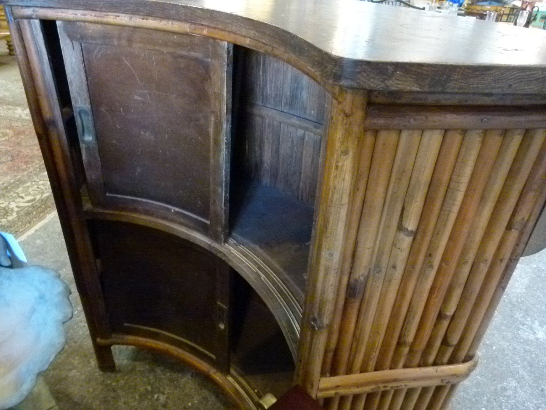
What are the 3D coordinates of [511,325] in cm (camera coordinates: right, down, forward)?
(101, 51, 180)

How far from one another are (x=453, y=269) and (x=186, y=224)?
61cm

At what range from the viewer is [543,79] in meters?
0.50

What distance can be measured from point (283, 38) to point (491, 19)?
3010 mm

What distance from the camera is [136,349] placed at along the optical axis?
163 cm

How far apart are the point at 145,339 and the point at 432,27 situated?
1.24 meters

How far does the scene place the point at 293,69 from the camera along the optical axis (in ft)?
3.29

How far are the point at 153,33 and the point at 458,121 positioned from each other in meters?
0.60

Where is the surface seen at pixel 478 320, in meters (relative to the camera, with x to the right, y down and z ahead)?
(0.39, 0.22, 0.82)

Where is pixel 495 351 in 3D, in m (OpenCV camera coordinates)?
(0.88, 0.58, 1.68)

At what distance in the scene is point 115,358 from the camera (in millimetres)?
1597

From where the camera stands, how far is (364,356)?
2.69ft

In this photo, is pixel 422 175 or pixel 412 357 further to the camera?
pixel 412 357

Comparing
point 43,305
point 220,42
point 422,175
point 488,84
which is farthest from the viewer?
point 43,305

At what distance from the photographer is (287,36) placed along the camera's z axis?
1.91 feet

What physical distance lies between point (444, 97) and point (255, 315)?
959 mm

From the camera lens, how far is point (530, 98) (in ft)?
1.80

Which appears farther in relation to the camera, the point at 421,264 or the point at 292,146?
the point at 292,146

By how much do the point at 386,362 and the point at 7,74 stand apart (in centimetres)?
512

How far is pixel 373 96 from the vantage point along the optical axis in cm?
53

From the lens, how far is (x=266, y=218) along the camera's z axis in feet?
3.54

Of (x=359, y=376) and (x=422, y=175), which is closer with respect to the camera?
(x=422, y=175)

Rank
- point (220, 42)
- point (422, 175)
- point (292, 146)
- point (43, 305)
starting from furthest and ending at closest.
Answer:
point (43, 305)
point (292, 146)
point (220, 42)
point (422, 175)
